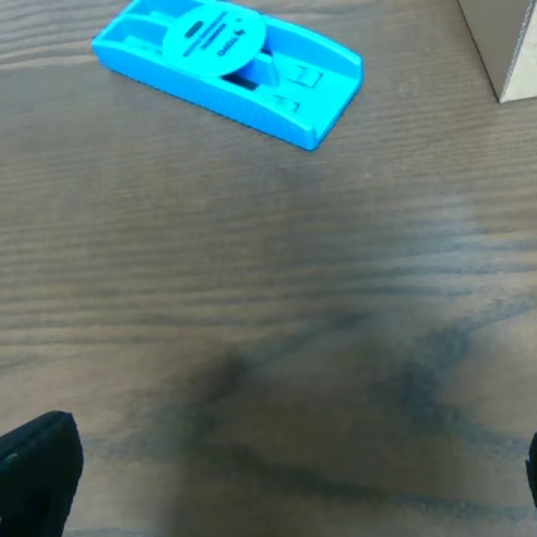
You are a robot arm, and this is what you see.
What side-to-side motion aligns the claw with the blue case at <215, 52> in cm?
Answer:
Maybe 4.1 centimetres left.
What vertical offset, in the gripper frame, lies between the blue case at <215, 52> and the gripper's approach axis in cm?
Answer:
The blue case at <215, 52> is 6.3 centimetres up.
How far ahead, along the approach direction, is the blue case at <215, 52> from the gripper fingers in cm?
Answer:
About 18.8 centimetres along the axis.
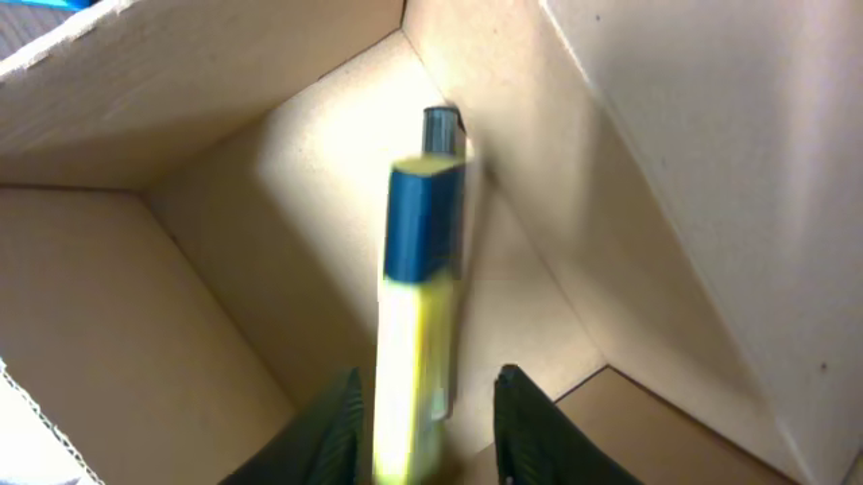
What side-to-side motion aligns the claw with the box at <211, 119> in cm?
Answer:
Maybe 7.5 centimetres left.
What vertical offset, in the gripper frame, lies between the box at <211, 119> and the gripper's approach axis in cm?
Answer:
The box at <211, 119> is 4.7 centimetres up.
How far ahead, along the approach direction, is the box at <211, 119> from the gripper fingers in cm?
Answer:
About 8.2 centimetres along the axis.
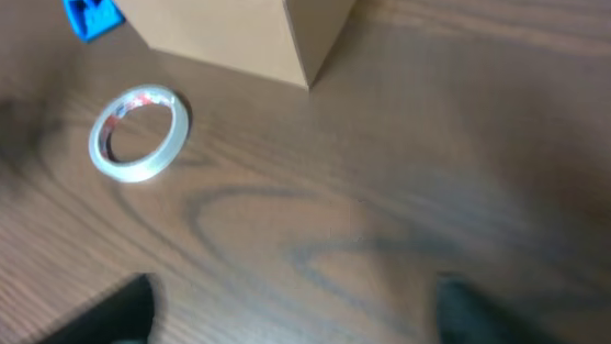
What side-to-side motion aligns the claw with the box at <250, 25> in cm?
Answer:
Maybe 3.4 centimetres left.
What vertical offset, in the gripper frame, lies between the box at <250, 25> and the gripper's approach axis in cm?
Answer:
The box at <250, 25> is 5.9 centimetres up.
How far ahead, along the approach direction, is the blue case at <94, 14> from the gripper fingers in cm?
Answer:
About 37.7 centimetres along the axis.
